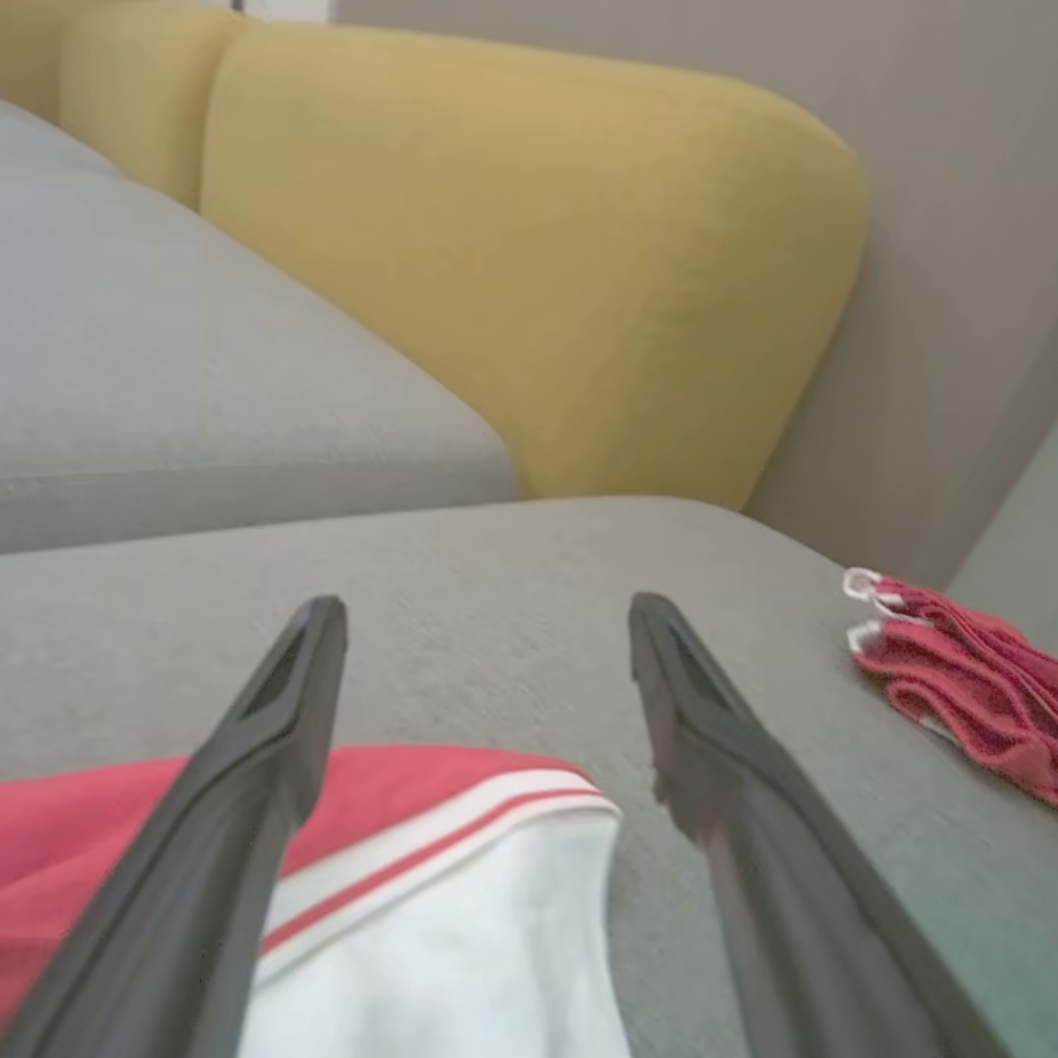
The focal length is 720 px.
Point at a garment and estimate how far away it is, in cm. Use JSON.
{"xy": [982, 688], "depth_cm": 33.0}
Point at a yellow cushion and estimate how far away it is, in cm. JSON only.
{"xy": [576, 218], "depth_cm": 66.7}
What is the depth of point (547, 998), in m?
0.17
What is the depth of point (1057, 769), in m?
0.32
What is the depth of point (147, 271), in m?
0.73
